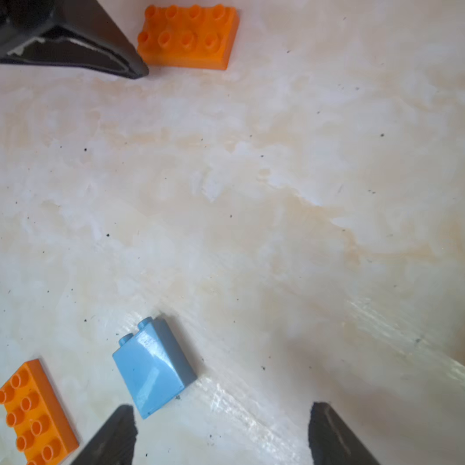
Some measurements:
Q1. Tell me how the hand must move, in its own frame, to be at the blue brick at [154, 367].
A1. left by 37 mm, down by 37 mm and forward by 58 mm

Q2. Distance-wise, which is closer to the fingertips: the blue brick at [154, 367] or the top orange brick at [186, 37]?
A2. blue brick

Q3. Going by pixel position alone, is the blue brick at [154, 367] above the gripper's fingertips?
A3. yes

